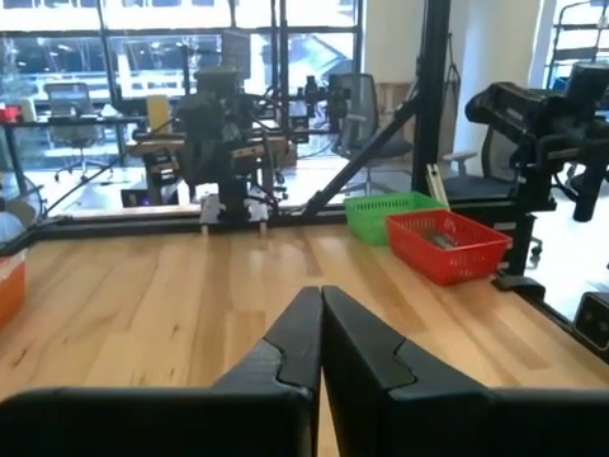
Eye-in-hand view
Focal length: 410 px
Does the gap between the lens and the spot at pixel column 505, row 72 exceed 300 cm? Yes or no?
yes

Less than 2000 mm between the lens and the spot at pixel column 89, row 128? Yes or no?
no

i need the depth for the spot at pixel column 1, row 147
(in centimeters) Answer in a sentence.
The camera sees the spot at pixel column 1, row 147 at a depth of 412.2 cm.

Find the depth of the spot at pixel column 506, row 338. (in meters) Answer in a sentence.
The distance from the camera to the spot at pixel column 506, row 338 is 0.440 m.

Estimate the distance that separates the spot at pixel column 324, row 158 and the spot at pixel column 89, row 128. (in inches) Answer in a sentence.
Measured in 3D, the distance from the spot at pixel column 324, row 158 to the spot at pixel column 89, row 128 is 94.0 in.

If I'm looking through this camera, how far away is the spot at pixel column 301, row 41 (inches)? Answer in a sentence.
The depth of the spot at pixel column 301, row 41 is 170.2 in.

